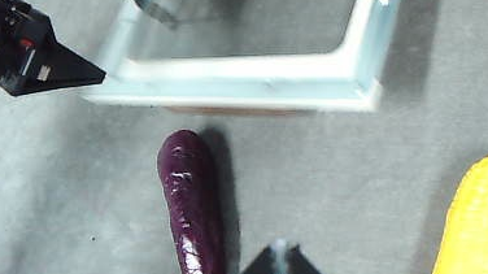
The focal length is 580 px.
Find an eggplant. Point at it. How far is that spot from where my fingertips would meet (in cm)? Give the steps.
Where the fingertips would meet: at (285, 259), depth ≈ 13.4 cm
Eggplant: at (187, 170), depth ≈ 46.5 cm
Ahead = object depth − fingertip depth = 46.5 − 13.4 = 33.1 cm
Right of the fingertips ≈ -7.8 cm
Down from the fingertips ≈ -0.7 cm
Straight-line distance = √(ahead² + right² + down²) = √(33.1² + (-7.8)² + (-0.7)²) = 34.0 cm
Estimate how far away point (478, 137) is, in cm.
39.6
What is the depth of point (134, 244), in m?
0.515
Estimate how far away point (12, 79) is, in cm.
44.5
